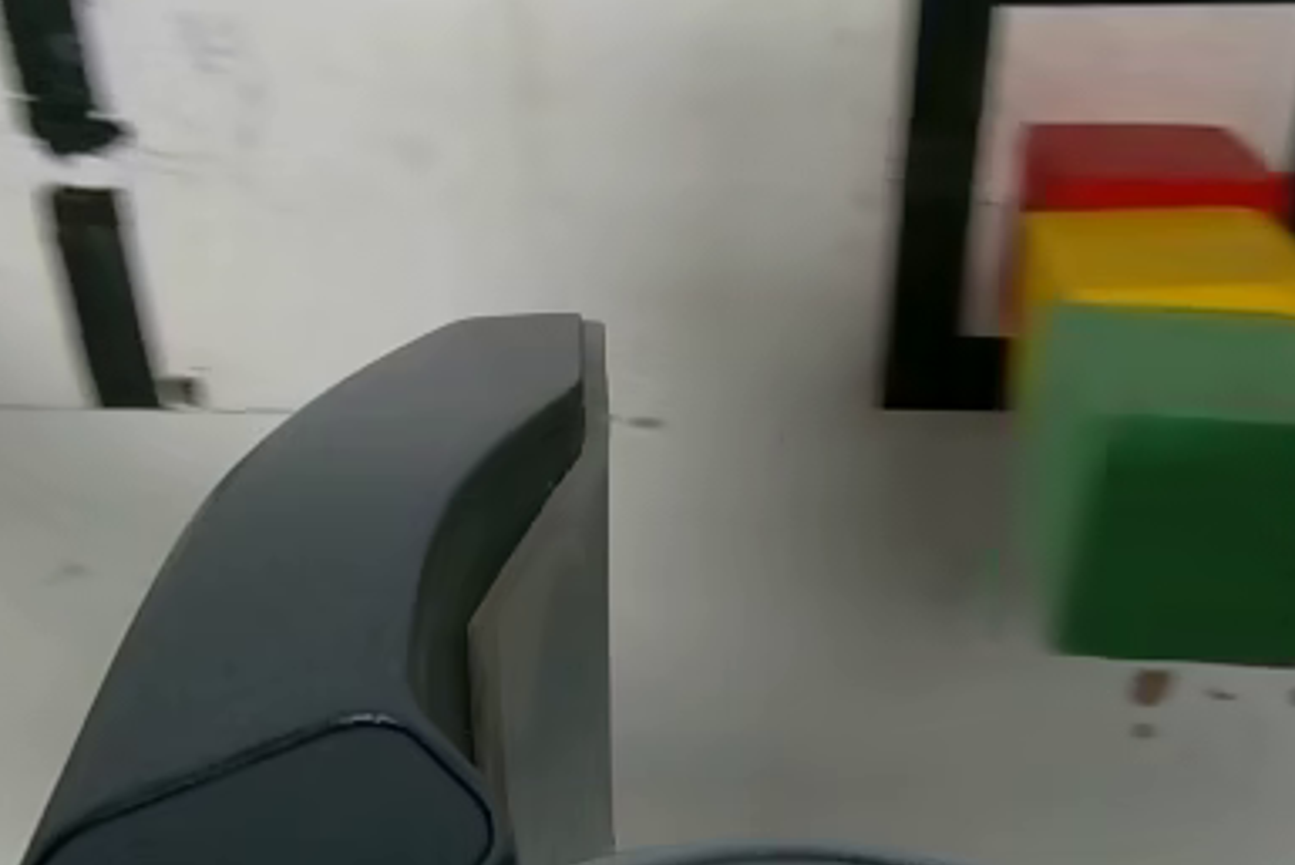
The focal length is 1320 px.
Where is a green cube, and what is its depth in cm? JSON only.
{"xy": [1209, 452], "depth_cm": 17.1}
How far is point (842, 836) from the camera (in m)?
0.363
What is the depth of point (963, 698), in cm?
33.7
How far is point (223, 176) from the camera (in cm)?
28.8
